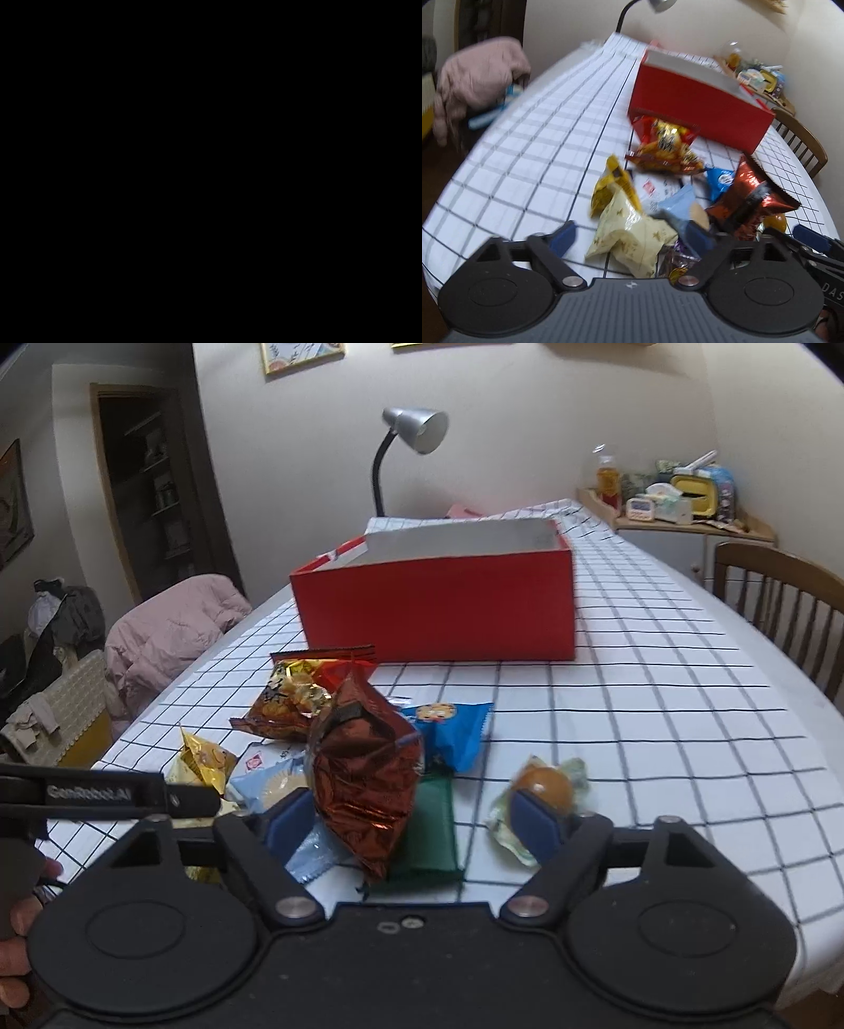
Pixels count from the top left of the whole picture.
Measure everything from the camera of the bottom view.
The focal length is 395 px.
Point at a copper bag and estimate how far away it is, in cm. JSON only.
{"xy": [364, 777], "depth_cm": 17.7}
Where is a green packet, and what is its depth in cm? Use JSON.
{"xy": [433, 829], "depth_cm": 20.4}
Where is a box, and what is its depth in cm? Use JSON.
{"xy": [439, 607], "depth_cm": 35.6}
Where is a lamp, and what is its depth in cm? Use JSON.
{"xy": [417, 430], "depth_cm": 82.2}
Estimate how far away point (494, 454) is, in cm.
106.0
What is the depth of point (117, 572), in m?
1.681
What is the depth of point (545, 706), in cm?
30.3
